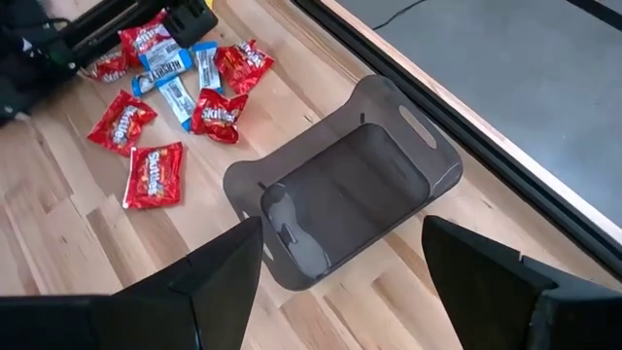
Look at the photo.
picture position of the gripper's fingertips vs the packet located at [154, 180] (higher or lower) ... lower
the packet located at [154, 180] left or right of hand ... left
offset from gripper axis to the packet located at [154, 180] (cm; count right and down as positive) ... -21.6, 9.0
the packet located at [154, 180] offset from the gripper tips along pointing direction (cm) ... 27.1
